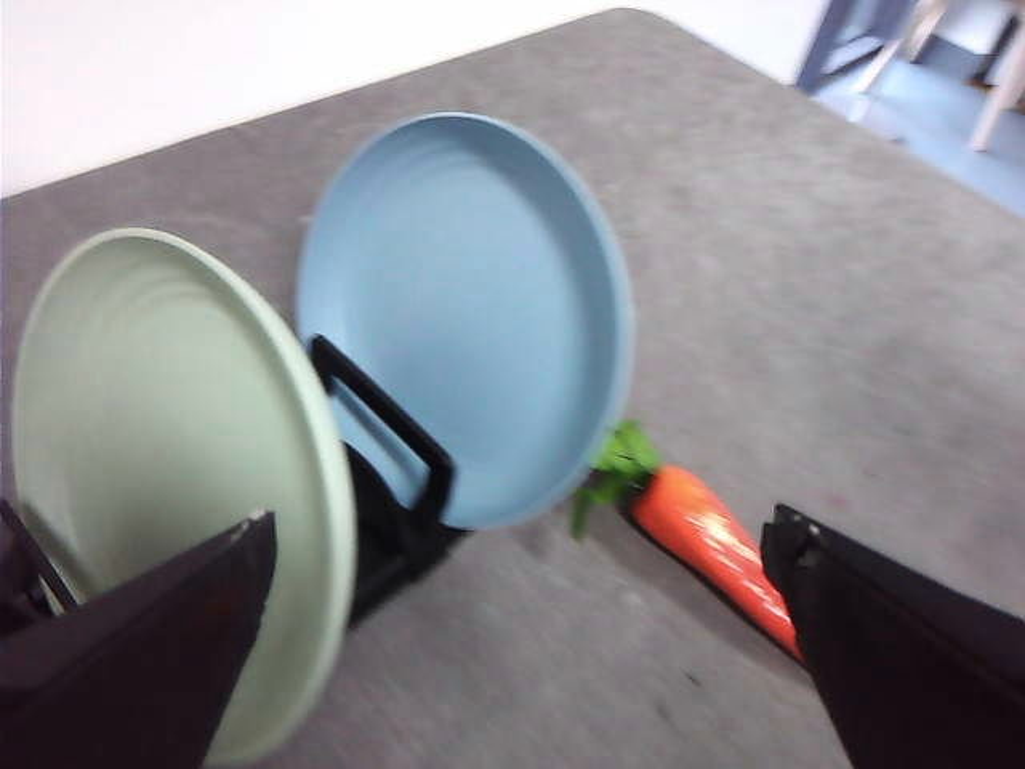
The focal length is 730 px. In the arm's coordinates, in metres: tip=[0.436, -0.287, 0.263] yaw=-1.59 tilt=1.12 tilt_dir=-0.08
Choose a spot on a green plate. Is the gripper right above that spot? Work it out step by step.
Green plate: pixel (172, 415)
Going straight down, the gripper lands: below the picture
Gap right in the picture ~ -0.133 m
Gap up in the picture ~ 0.132 m
Picture right, in the arm's axes = (cos(yaw), sin(yaw)) = (cos(-1.59), sin(-1.59)) = (-0.019, -1.000)
Picture up, in the arm's axes = (-sin(yaw), cos(yaw)) = (1.000, -0.019)
Move = gap right * picture right + gap up * picture up = -0.133 * (-0.019, -1.000) + 0.132 * (1.000, -0.019) = (0.135, 0.130) m
Goal = tip + move = (0.436, -0.287) + (0.135, 0.130) = (0.571, -0.157) m
Length of the move = sqrt(0.135**2 + 0.130**2) = 0.187 m
Lined up (within 0.02 m)? 0.187 >= 0.02, so no
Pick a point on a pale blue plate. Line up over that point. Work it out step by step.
Pale blue plate: pixel (460, 271)
Going straight down, the gripper lands: below the picture
Gap right in the picture ~ -0.017 m
Gap up in the picture ~ 0.231 m
Picture right, in the arm's axes = (cos(yaw), sin(yaw)) = (cos(-1.59), sin(-1.59)) = (-0.019, -1.000)
Picture up, in the arm's axes = (-sin(yaw), cos(yaw)) = (1.000, -0.019)
Move = gap right * picture right + gap up * picture up = -0.017 * (-0.019, -1.000) + 0.231 * (1.000, -0.019) = (0.231, 0.013) m
Goal = tip + move = (0.436, -0.287) + (0.231, 0.013) = (0.667, -0.274) m
Length of the move = sqrt(0.231**2 + 0.013**2) = 0.231 m
Already lined up (within 0.02 m)? 0.231 >= 0.02, so no
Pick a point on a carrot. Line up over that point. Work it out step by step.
Carrot: pixel (681, 513)
Going straight down, the gripper lands: below the picture
Gap right in the picture ~ 0.112 m
Gap up in the picture ~ 0.147 m
Picture right, in the arm's axes = (cos(yaw), sin(yaw)) = (cos(-1.59), sin(-1.59)) = (-0.019, -1.000)
Picture up, in the arm's axes = (-sin(yaw), cos(yaw)) = (1.000, -0.019)
Move = gap right * picture right + gap up * picture up = 0.112 * (-0.019, -1.000) + 0.147 * (1.000, -0.019) = (0.145, -0.115) m
Goal = tip + move = (0.436, -0.287) + (0.145, -0.115) = (0.581, -0.402) m
Length of the move = sqrt(0.145**2 + (-0.115)**2) = 0.185 m
Already lined up (within 0.02 m)? 0.185 >= 0.02, so no
